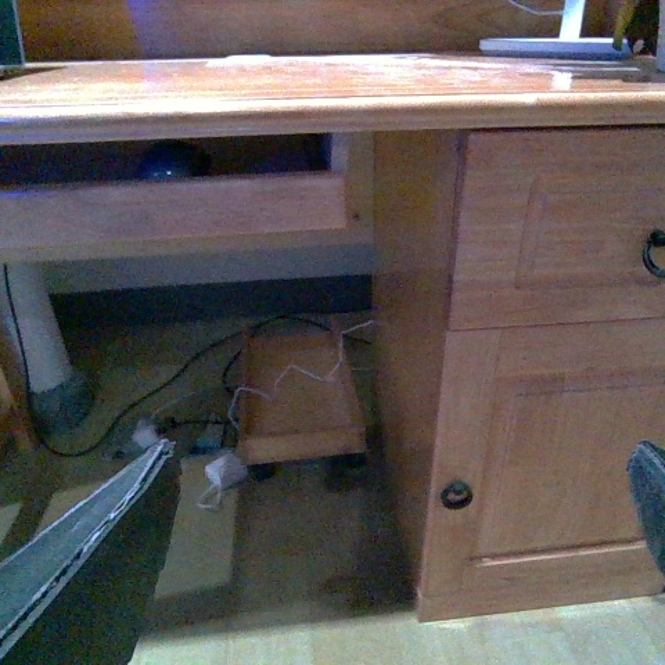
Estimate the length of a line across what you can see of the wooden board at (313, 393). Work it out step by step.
Actual size ≈ 21.7 cm
Endpoints: (240, 401), (353, 390)
Apparent size = √((353 - 240)² + (401 - 390)²) = 114 px
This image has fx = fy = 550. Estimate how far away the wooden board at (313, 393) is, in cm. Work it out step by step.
Distance = focal length · actual size / apparent size = 550 · 21.7 / 114 = 104.7 cm
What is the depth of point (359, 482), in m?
1.04
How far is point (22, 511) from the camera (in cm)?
101.8
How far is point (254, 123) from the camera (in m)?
0.40
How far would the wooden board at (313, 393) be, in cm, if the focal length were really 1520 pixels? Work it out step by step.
Distance = focal length · actual size / apparent size = 1520 · 21.7 / 114 = 289.3 cm
